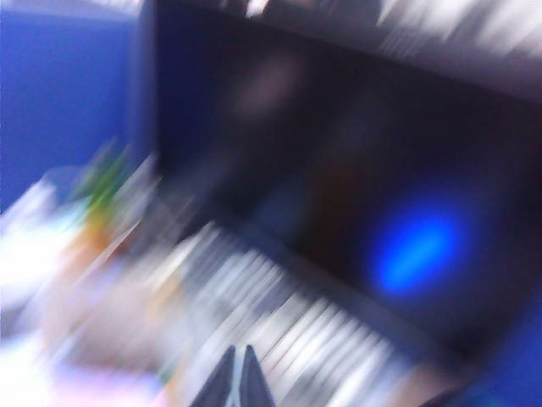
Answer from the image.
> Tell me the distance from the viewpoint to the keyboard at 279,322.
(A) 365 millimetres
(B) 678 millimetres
B
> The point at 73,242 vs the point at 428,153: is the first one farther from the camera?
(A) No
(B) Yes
B
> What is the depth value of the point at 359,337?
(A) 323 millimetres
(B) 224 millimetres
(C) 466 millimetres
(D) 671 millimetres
D
